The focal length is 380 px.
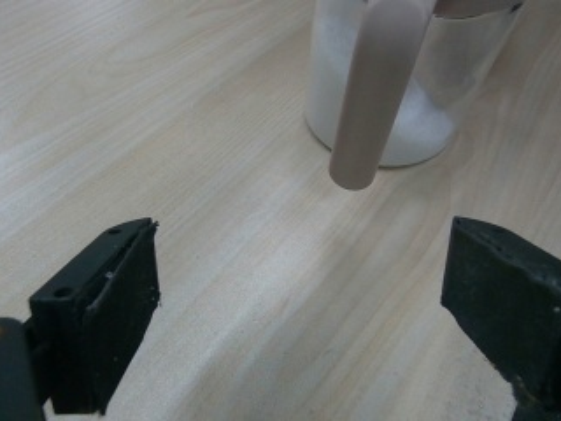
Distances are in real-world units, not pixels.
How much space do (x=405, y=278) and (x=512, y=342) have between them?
83mm

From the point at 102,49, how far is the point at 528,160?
0.840 ft

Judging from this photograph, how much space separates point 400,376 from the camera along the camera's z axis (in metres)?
0.13

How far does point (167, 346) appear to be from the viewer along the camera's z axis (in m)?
0.14

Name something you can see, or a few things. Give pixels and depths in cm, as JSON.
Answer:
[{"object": "jug", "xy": [416, 106], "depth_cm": 16.0}]

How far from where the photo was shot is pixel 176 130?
19.9 centimetres

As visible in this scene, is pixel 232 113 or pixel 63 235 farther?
pixel 232 113

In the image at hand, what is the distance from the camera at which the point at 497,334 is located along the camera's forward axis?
7.7cm

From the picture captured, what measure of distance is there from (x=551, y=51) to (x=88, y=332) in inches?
12.28

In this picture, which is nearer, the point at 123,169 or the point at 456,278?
the point at 456,278

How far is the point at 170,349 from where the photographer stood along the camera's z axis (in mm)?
136

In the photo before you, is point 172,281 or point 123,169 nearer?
point 172,281

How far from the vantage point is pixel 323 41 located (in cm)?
16.2

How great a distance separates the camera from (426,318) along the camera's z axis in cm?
14.6

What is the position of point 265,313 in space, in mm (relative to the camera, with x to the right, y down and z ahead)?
(-6, 39, 145)

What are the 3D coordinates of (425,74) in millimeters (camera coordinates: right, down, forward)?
(56, -52, 147)

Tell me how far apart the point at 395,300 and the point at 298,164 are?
0.08m

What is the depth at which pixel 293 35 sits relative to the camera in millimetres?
255
